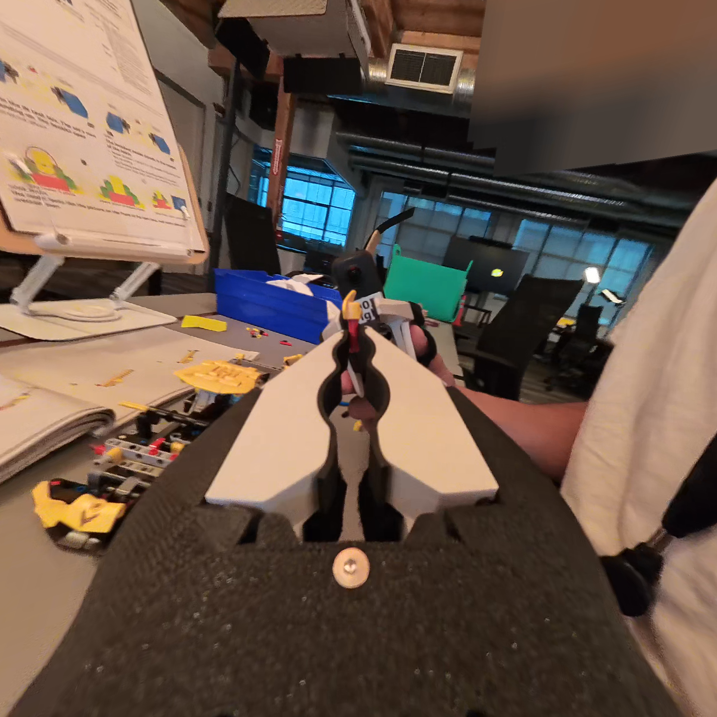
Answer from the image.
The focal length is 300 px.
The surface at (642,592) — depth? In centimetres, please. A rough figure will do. 19 cm.
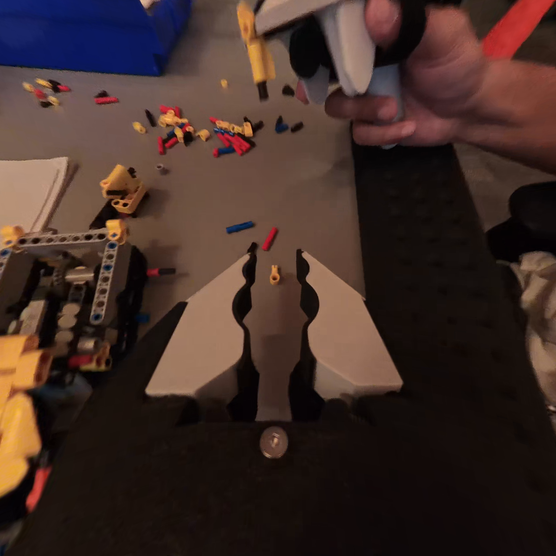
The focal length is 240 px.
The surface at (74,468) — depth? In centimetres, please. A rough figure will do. 5 cm.
